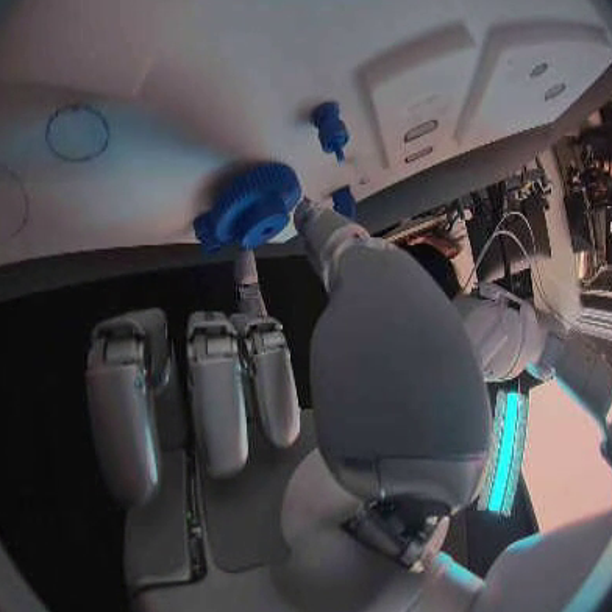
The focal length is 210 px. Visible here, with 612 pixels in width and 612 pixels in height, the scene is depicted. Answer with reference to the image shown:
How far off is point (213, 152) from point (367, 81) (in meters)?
0.073

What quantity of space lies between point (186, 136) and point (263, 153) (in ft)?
0.141

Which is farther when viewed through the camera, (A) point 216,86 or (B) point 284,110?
(B) point 284,110

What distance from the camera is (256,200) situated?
0.376ft

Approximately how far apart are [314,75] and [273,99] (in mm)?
18

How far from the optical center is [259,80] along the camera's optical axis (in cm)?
5.5

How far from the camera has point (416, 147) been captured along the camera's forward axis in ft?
0.408

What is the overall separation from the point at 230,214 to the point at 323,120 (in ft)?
0.221

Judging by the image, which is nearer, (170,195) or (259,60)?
(259,60)

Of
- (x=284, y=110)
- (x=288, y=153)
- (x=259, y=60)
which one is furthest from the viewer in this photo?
(x=288, y=153)

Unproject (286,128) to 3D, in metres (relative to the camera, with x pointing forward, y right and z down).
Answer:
(0.086, -0.009, -0.068)

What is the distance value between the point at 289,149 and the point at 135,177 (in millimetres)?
80

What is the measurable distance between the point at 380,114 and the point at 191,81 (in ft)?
0.280

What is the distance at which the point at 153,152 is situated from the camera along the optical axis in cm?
6.2

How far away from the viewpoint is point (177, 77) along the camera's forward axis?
0.133 ft

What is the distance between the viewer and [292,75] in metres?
0.058

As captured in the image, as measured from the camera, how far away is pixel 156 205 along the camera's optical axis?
0.094 metres

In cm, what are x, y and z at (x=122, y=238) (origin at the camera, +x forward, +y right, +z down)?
(10.2, -12.0, -3.4)

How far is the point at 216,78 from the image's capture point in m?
0.048

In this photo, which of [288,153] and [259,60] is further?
[288,153]

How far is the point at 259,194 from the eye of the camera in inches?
4.38

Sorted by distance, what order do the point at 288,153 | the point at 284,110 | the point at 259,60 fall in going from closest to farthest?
the point at 259,60 < the point at 284,110 < the point at 288,153

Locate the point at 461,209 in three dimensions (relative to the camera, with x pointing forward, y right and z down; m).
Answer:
(0.983, 0.918, -0.440)
